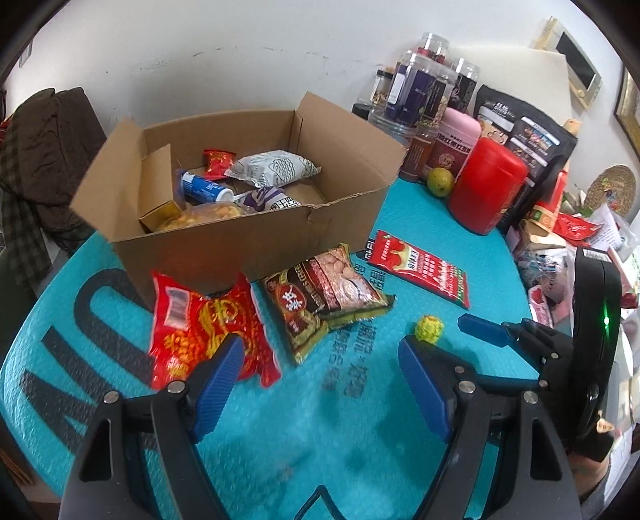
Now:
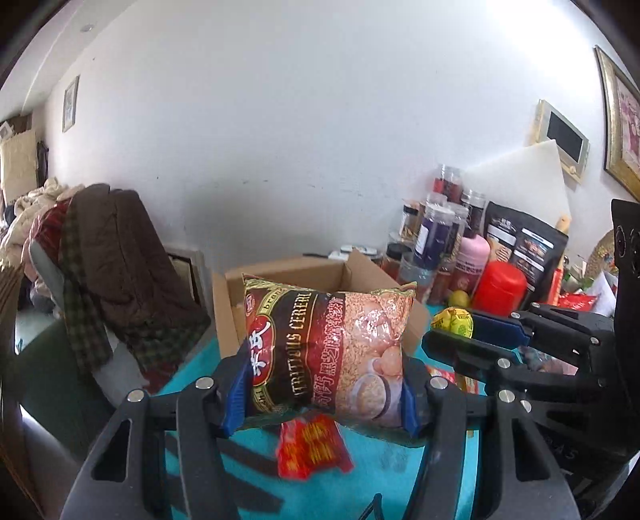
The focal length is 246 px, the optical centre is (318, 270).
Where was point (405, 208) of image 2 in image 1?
[379, 72]
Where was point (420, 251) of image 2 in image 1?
[394, 101]
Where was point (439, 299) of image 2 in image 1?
[415, 172]
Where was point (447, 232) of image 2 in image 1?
[429, 83]
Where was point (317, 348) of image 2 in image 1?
moved
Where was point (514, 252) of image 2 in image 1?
[511, 139]
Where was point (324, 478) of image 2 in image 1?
[236, 395]
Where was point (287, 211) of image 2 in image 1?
[240, 78]
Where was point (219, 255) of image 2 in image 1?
hidden
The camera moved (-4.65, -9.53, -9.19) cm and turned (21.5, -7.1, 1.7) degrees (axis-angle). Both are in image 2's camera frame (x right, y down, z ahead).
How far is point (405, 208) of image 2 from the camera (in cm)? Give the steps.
Same point in image 1: (379, 72)
Lens distortion: too large to triangulate
Depth ≈ 56.1 cm
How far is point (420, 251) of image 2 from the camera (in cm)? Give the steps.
Same point in image 1: (394, 101)
Lens distortion: too large to triangulate
Depth ≈ 43.4 cm
